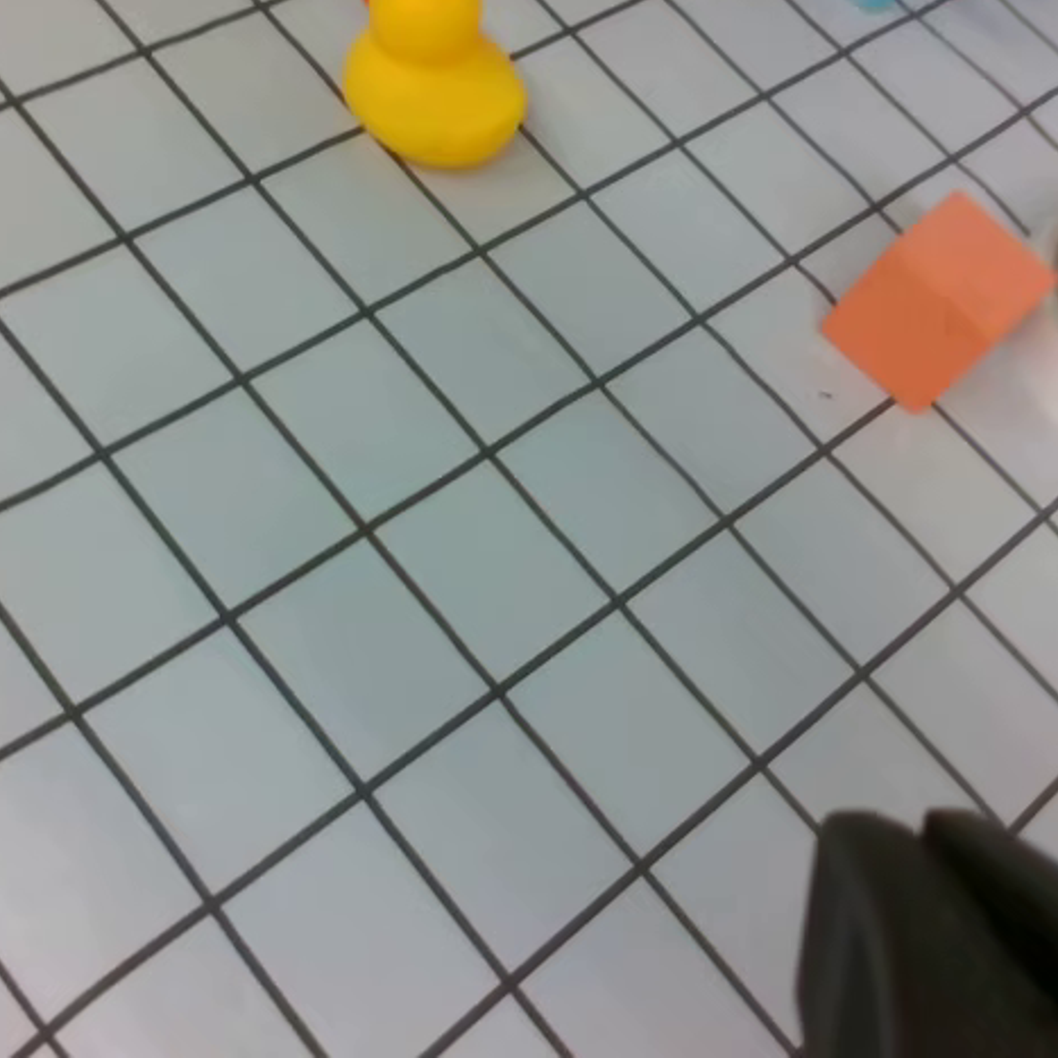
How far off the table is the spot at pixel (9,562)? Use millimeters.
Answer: 0mm
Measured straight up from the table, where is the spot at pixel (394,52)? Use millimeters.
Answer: 24mm
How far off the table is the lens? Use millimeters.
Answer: 272mm
